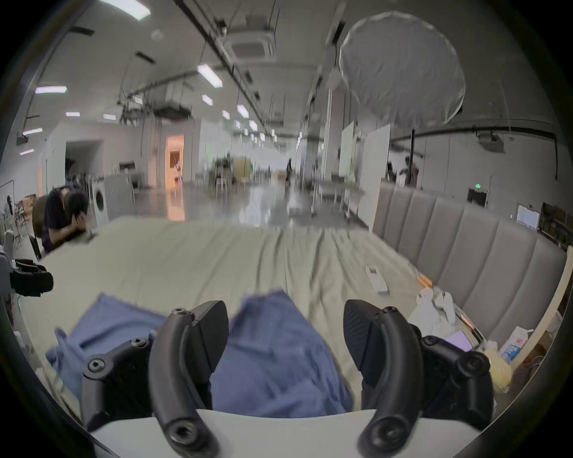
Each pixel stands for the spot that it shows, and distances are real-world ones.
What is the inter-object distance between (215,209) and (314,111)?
5880 mm

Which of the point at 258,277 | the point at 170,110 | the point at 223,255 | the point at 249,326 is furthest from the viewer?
the point at 170,110

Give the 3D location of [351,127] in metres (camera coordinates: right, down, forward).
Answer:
(1.507, -2.379, 3.329)

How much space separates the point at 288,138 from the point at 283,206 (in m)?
4.543

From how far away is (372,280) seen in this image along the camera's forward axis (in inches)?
21.39

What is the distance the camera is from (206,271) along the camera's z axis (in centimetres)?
53.2

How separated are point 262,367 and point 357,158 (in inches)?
166.01

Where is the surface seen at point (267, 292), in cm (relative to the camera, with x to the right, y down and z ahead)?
(-5.7, 18.8, 47.4)

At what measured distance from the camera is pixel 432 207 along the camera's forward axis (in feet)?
1.787

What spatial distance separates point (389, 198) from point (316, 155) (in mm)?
6631

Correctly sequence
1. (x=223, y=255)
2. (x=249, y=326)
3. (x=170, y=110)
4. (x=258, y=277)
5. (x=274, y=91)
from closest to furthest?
(x=249, y=326) → (x=258, y=277) → (x=223, y=255) → (x=170, y=110) → (x=274, y=91)

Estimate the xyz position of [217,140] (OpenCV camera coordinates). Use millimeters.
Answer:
(-3125, -3987, 6569)

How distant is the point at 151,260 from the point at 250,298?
1.490ft

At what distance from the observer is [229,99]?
571.4cm

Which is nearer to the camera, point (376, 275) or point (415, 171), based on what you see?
point (376, 275)

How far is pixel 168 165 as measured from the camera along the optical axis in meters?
5.930

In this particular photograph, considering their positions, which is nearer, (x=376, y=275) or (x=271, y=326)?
(x=271, y=326)

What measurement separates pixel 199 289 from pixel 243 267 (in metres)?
0.185

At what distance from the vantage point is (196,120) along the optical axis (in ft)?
17.954

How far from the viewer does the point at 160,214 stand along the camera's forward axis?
2.898 meters

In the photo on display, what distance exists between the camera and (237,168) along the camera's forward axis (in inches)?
254.85

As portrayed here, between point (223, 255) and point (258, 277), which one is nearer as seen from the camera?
point (258, 277)

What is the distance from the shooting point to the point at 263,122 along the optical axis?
21.716ft
